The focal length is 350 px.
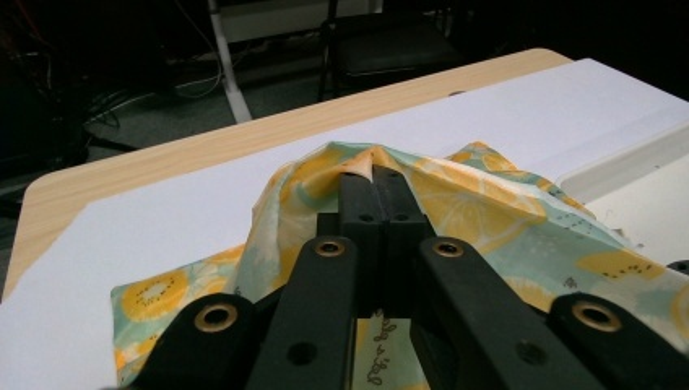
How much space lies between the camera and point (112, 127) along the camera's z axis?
5.001 feet

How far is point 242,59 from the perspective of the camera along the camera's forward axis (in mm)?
1925

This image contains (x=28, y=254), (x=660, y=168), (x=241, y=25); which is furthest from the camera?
(x=241, y=25)

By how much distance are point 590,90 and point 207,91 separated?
1600 millimetres

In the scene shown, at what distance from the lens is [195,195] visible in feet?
1.126

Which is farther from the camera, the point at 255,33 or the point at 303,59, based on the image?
the point at 303,59

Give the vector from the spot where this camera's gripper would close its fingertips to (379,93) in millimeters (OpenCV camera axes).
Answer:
(41, -151, 405)

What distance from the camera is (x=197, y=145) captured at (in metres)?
0.427

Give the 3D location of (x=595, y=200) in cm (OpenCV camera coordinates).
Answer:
(24.1, 0.5, 33.7)

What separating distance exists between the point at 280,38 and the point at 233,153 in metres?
1.789

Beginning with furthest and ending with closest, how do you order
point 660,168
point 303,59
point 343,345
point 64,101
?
point 303,59 → point 64,101 → point 660,168 → point 343,345

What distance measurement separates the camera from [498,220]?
0.139m

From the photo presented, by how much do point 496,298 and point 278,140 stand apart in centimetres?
39.8

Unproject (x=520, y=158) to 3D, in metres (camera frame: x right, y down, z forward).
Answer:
(0.192, -0.040, 0.383)

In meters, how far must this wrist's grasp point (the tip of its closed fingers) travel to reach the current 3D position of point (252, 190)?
0.257

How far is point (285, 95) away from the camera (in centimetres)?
172.0

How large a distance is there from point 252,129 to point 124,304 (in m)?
0.261

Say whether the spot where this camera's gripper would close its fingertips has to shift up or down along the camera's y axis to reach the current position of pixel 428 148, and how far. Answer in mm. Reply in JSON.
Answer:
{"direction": "up", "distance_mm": 54}

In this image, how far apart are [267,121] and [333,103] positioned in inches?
3.85

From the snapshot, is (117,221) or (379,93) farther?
(379,93)

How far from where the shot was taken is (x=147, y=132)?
1503mm

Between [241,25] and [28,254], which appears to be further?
[241,25]

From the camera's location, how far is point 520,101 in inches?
18.32

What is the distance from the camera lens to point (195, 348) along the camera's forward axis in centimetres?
5.3

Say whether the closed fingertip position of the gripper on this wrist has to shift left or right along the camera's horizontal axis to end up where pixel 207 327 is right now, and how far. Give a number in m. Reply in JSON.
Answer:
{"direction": "left", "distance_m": 0.032}

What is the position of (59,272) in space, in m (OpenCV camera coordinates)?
(-0.232, 0.062, 0.284)

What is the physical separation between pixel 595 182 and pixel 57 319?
469 mm
